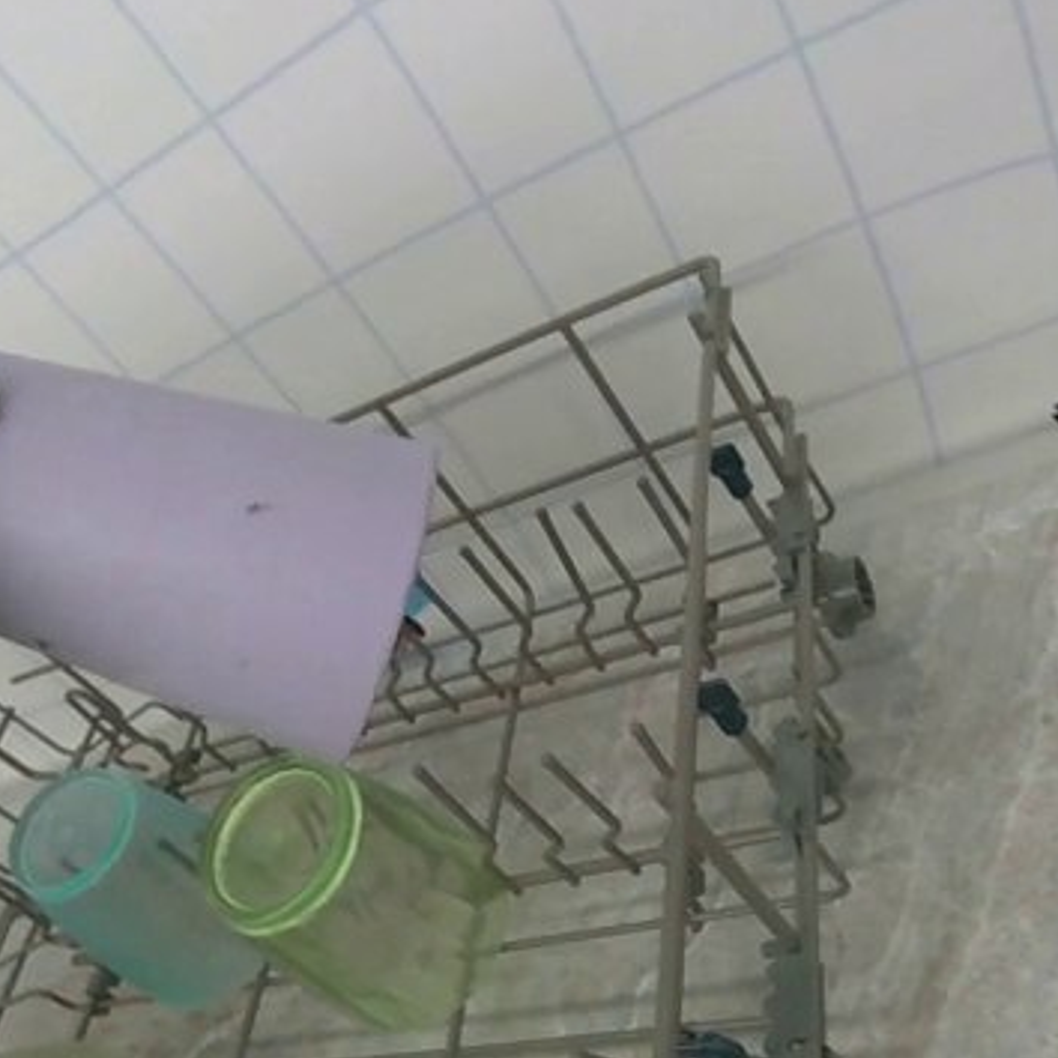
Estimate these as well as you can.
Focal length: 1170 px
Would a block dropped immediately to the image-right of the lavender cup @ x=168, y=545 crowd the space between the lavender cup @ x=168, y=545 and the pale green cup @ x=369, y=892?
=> yes
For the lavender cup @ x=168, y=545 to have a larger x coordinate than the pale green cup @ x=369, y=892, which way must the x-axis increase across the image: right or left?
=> left
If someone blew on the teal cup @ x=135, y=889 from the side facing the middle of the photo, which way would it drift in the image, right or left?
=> left
